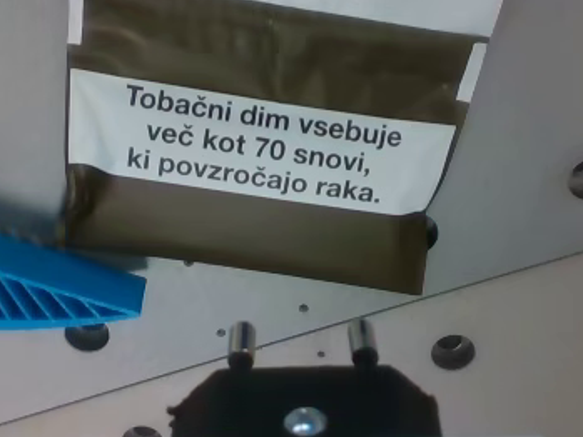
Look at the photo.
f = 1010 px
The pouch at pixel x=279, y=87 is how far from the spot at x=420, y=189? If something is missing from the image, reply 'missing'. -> 2.6 inches
